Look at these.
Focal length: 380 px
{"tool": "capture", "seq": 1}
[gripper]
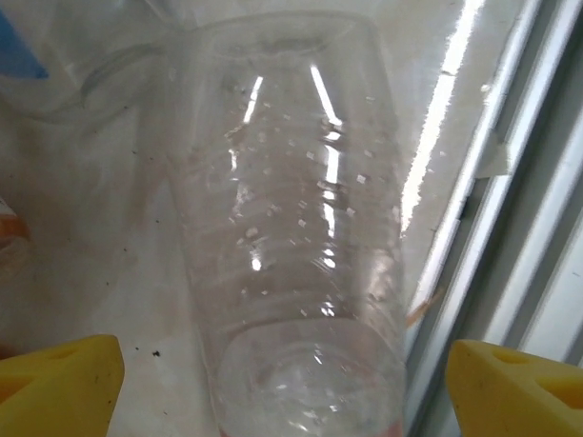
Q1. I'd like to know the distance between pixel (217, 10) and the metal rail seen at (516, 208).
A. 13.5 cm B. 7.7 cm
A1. A.

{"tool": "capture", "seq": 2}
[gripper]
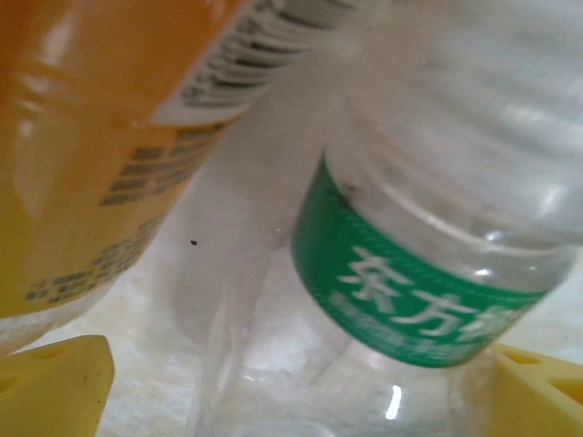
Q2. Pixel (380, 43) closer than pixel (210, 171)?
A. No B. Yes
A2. B.

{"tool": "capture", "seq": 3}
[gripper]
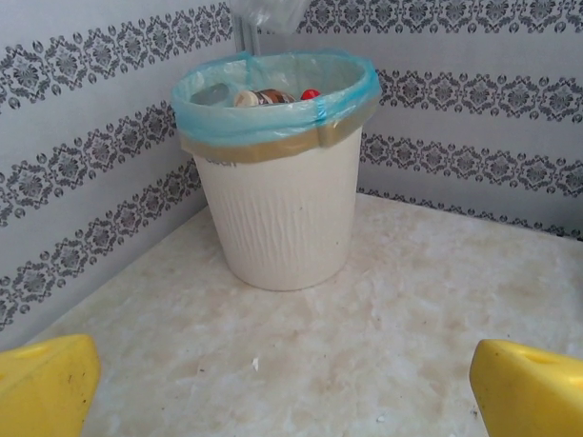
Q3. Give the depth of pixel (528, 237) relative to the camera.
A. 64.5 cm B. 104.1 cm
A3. A.

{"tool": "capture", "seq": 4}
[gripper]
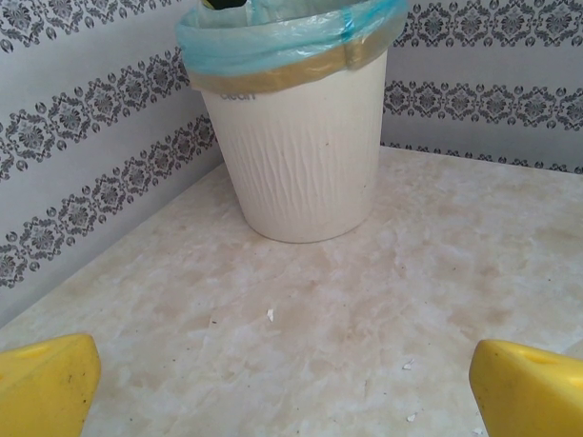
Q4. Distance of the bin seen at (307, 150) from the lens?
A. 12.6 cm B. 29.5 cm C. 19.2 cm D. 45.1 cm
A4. D.

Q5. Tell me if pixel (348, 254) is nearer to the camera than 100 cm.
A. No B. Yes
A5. B.

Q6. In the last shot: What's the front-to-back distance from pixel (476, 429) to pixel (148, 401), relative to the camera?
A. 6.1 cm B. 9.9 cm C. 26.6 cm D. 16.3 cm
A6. A.

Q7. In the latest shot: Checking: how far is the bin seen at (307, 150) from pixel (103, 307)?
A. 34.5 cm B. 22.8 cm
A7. A.

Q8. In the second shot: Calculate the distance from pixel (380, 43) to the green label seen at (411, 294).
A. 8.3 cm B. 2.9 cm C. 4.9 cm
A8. C.

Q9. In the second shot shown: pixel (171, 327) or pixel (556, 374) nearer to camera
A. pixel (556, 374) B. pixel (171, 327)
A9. A.

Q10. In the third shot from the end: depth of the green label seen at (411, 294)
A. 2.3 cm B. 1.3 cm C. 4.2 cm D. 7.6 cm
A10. D.

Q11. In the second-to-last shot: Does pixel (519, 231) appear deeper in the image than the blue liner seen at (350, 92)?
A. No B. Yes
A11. B.

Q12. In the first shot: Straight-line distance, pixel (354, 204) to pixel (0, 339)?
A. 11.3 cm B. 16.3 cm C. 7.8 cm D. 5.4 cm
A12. B.

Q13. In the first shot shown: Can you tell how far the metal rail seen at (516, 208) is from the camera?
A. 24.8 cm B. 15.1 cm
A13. B.

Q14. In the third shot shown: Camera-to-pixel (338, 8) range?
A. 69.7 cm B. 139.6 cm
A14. A.

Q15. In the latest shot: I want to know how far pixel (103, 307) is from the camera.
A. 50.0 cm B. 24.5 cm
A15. A.

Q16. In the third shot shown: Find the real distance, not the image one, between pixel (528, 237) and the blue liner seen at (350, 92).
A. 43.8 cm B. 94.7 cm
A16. A.

